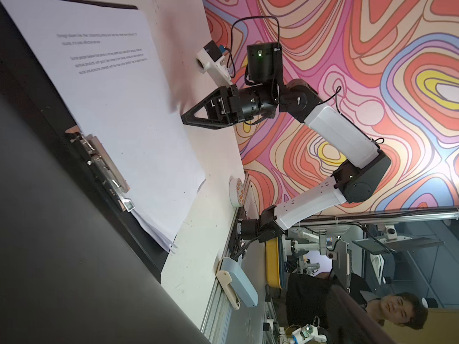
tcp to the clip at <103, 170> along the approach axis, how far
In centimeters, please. Roughly 15.4 cm.
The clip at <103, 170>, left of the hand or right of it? Left.
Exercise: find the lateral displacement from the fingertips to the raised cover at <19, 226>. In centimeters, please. 16.8 cm to the left.
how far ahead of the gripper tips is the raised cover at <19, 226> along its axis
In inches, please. Roughly 2.8 in.
